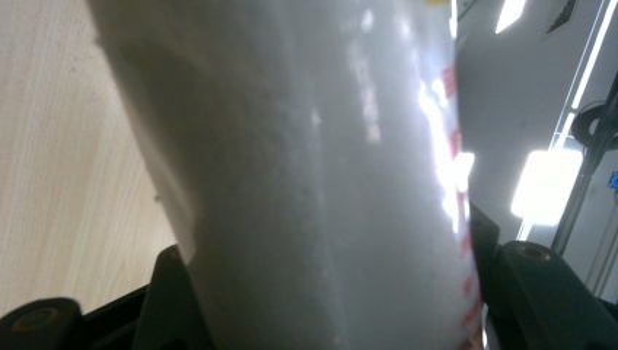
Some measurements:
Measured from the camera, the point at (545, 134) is 1607 mm away.
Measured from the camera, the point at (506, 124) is 1650 mm away.
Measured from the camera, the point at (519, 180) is 1600 mm away.
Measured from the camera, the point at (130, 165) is 161 mm away.
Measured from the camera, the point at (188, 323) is 62 mm away.
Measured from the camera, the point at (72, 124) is 133 mm away.
